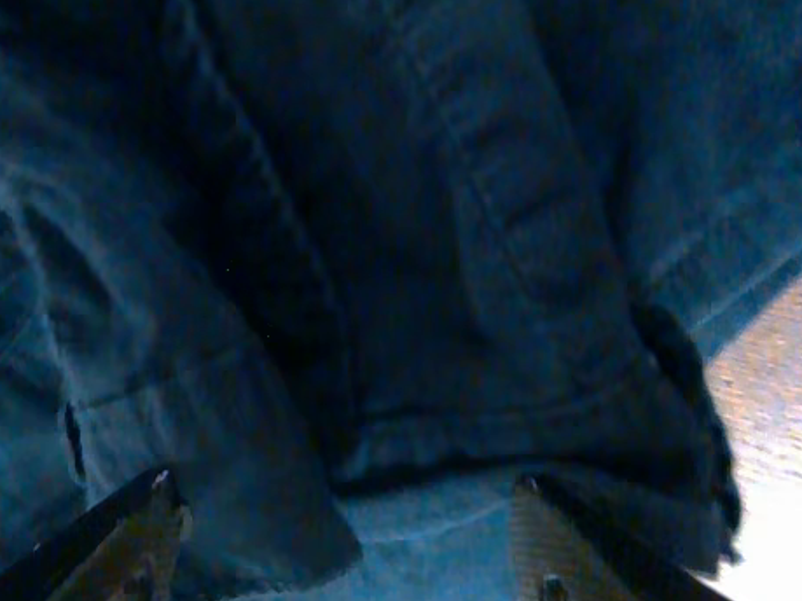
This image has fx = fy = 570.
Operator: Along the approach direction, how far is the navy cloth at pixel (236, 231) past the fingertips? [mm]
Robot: Around 54 mm forward.
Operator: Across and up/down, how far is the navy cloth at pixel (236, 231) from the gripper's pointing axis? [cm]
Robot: You'd move 2.5 cm to the left and 2.9 cm up.
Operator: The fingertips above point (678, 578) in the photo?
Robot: Yes.
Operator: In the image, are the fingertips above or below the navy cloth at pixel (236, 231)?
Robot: In the image, the fingertips are below the navy cloth at pixel (236, 231).
